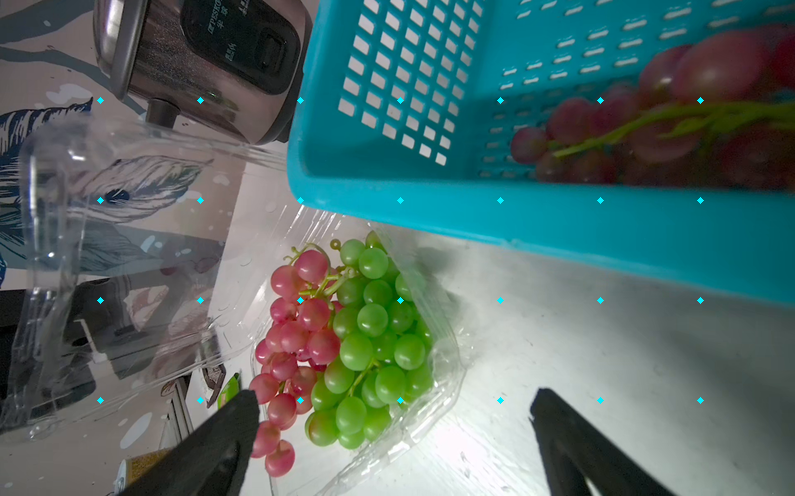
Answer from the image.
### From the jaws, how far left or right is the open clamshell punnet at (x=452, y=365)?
1.3 inches right

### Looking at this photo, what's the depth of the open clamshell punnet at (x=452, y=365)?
approximately 6.8 inches

